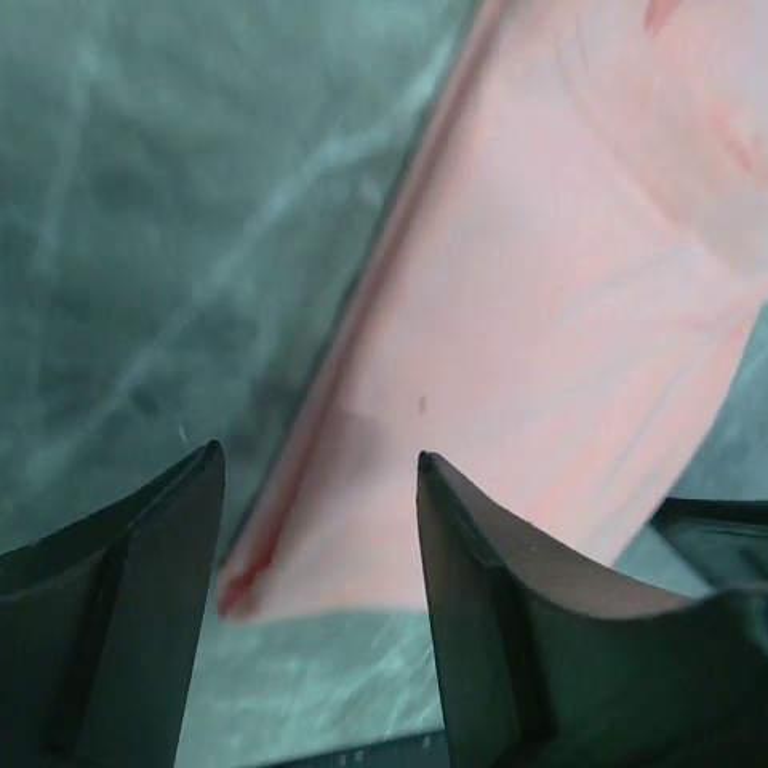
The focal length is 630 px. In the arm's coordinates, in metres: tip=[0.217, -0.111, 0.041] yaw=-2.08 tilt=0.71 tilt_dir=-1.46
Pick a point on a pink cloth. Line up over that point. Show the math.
Pink cloth: at (642, 160)
Going straight down, the gripper lands at: (255, 405)
Offset right in the image ≈ 0.147 m
Offset up in the image ≈ 0.055 m
Image right, in the arm's axes = (cos(yaw), sin(yaw)) = (cos(-2.08), sin(-2.08)) = (-0.487, -0.873)
Image up, in the arm's axes = (-sin(yaw), cos(yaw)) = (0.873, -0.487)
Move = offset right × image right + offset up × image up = 0.147 × (-0.487, -0.873) + 0.055 × (0.873, -0.487) = (-0.024, -0.155) m
Goal = tip + move = (0.217, -0.111) + (-0.024, -0.155) = (0.193, -0.266) m
Length of the move = √((-0.024)² + (-0.155)²) = 0.157 m
Already lined up (within 0.02 m)? 0.157 ≥ 0.02, so no
